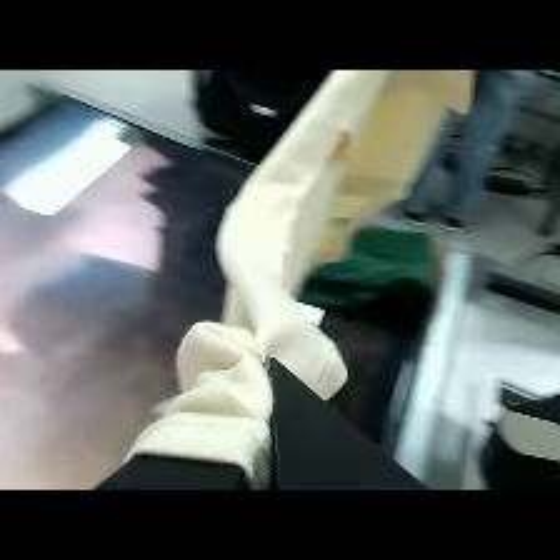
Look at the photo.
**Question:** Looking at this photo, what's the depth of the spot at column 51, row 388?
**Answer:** The spot at column 51, row 388 is at a depth of 815 millimetres.

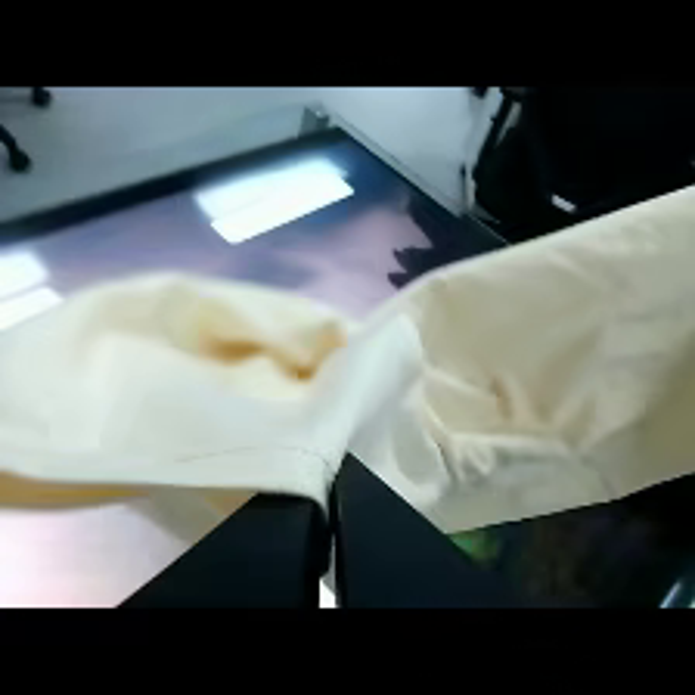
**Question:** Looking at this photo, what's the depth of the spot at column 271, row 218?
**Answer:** The spot at column 271, row 218 is at a depth of 1143 millimetres.

